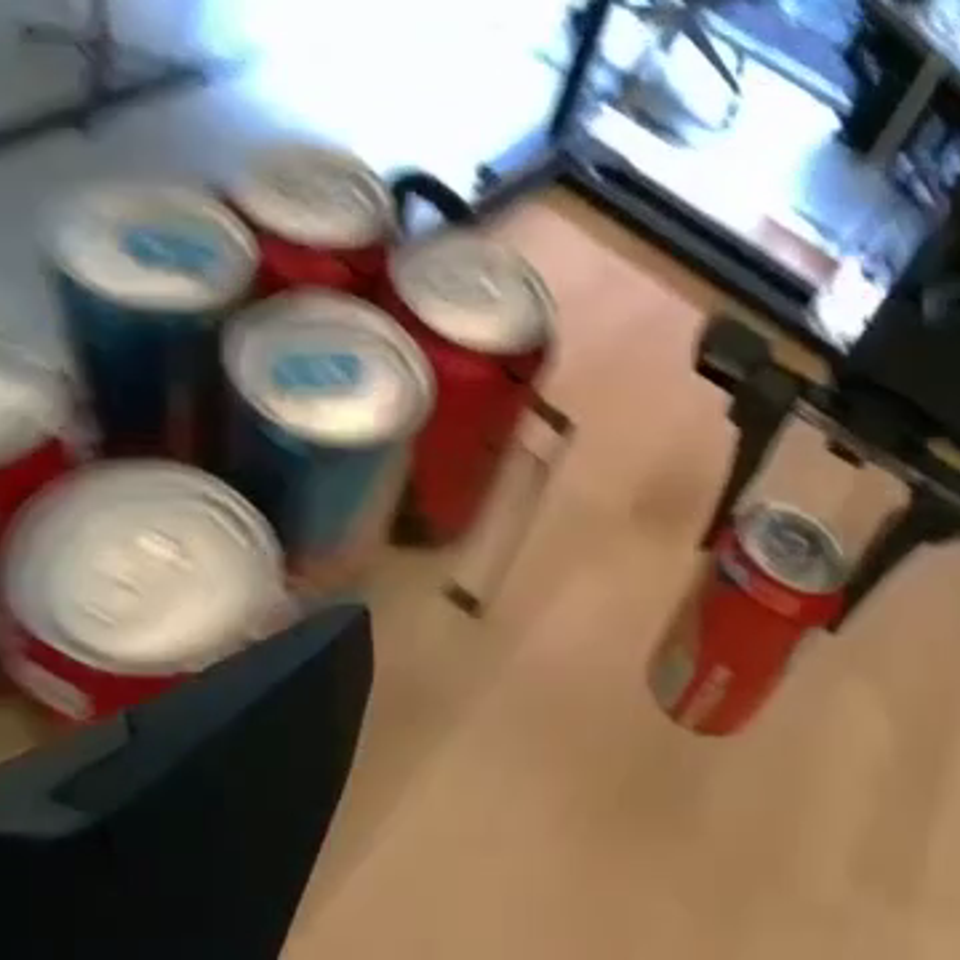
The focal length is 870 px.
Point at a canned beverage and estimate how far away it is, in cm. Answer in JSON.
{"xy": [329, 374], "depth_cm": 23.0}
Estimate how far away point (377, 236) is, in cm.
29.6
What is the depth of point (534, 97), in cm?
263.9
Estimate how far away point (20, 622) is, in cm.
18.1
